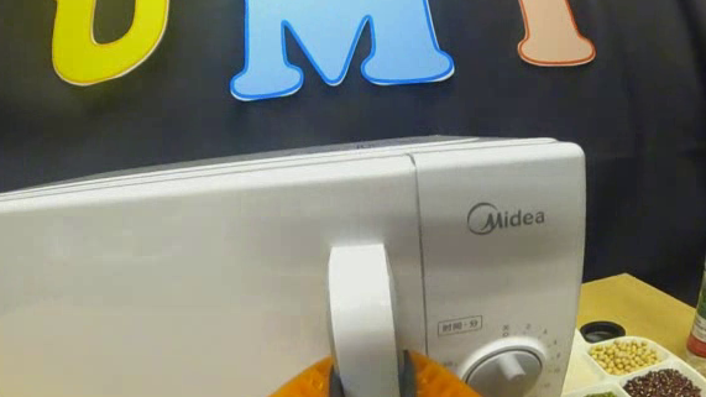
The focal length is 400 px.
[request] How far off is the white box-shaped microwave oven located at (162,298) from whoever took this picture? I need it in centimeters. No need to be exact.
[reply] 13 centimeters
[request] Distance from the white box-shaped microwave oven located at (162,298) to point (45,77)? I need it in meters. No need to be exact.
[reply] 0.74 meters
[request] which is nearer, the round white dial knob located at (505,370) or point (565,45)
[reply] the round white dial knob located at (505,370)
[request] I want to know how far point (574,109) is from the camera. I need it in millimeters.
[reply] 592 millimeters
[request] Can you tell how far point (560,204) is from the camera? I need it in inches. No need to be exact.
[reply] 5 inches
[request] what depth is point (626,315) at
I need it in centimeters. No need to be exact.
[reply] 36 centimeters
